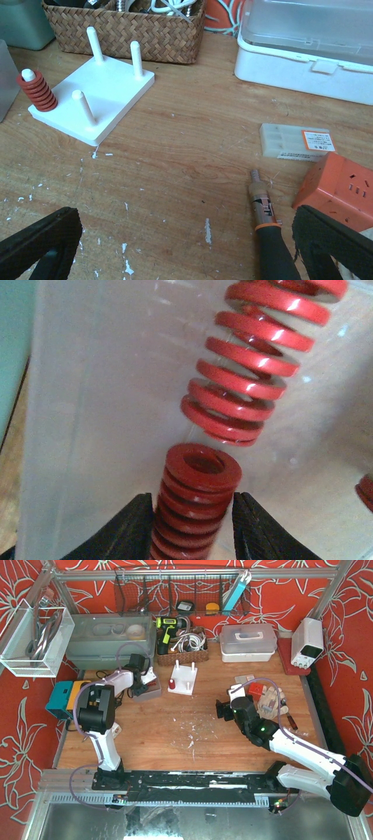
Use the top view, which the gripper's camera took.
<question>Measure the width of the mounted spring at pixel (x=37, y=89) from the image.</question>
<answer>Close to 29 millimetres.</answer>
<question>The mounted spring at pixel (x=37, y=89), length end to end?</question>
<answer>My estimate is 61 millimetres.</answer>
<question>How far is the mounted spring at pixel (x=37, y=89) from me, looking through this camera?</question>
<answer>I'd estimate 287 millimetres.</answer>
